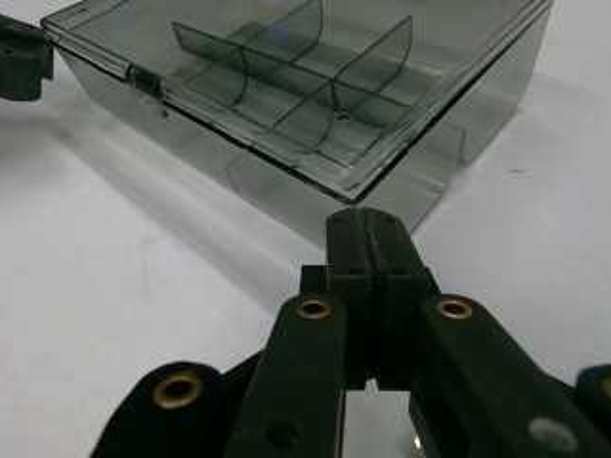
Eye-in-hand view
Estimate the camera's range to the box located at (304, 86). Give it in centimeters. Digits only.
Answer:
19.0
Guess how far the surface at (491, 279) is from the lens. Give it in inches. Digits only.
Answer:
5.3
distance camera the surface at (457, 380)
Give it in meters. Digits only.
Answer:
0.056
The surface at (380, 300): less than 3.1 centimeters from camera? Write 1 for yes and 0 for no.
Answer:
0
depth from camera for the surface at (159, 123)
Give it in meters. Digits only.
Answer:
0.173
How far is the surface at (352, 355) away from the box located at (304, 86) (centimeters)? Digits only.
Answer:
14.4
